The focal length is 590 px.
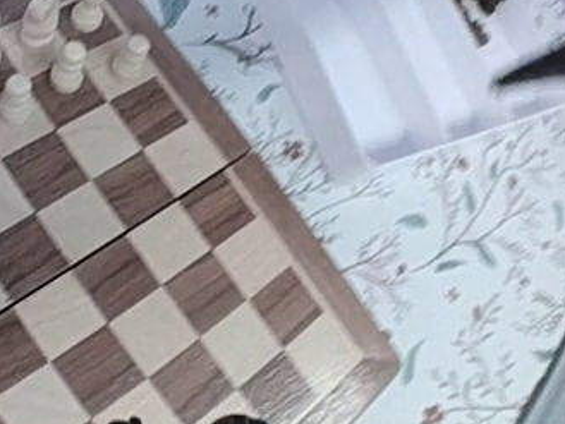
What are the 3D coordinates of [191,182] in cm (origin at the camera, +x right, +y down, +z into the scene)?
(-4.4, -1.4, 28.1)

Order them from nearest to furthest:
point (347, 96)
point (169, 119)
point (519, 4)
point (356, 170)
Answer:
point (169, 119) < point (356, 170) < point (347, 96) < point (519, 4)

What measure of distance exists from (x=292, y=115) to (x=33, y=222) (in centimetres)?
17.5

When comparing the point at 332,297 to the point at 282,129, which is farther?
the point at 282,129

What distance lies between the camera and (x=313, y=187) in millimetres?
346

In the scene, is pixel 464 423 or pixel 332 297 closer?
pixel 332 297

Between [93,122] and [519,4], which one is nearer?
[93,122]

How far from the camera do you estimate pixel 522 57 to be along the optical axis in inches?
19.81

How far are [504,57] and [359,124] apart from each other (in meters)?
0.202

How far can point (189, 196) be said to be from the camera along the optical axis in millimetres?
278

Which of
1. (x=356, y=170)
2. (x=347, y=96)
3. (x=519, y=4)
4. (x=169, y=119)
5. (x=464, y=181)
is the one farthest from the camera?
(x=519, y=4)

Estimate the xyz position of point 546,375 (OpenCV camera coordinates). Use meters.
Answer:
(0.197, 0.122, 0.397)

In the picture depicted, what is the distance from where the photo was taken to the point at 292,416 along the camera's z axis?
0.271m

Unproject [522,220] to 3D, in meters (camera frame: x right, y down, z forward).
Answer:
(0.186, 0.010, 0.430)

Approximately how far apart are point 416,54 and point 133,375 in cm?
31.3

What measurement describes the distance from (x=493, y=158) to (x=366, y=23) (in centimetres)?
14.4

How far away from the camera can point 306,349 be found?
11.20 inches

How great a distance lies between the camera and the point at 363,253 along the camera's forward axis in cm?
34.9

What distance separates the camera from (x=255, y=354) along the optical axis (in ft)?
0.889

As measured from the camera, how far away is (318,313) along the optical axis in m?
0.294

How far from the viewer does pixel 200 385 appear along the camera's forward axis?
25.4 centimetres

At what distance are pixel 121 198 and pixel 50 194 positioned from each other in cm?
3.3

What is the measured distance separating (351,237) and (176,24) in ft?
0.543
